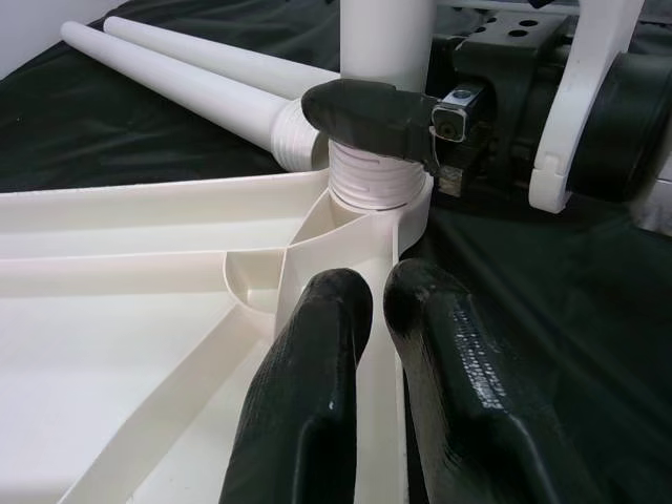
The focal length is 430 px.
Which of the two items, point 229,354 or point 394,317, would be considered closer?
point 394,317

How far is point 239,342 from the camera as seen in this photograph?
18.9cm

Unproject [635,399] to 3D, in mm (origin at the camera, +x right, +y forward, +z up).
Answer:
(125, 176, -61)

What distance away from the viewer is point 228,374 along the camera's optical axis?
18.3cm

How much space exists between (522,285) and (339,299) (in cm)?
17.1

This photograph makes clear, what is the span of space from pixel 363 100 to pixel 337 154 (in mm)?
48

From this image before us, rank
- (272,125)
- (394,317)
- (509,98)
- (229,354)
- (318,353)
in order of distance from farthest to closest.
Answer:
(272,125) > (229,354) > (509,98) > (394,317) > (318,353)

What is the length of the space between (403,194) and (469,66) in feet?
0.264

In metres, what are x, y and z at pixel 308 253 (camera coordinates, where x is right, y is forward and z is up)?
(-0.014, 0.206, 0.000)

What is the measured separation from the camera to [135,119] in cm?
40.5

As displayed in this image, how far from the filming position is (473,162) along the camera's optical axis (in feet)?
0.453

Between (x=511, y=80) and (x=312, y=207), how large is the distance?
120 millimetres

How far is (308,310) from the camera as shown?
0.077 m

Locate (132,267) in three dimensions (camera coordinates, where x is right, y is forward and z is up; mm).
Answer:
(-98, 207, -7)

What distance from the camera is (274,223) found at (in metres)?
0.248

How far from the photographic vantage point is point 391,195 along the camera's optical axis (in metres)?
0.204

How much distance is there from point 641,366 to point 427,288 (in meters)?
0.163

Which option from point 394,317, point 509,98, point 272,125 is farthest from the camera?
point 272,125

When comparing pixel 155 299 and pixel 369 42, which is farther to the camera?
pixel 155 299

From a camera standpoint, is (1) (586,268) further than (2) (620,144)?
Yes

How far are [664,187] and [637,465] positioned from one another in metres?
0.108

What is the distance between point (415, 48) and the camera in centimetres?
15.2

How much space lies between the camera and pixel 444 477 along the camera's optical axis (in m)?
0.063
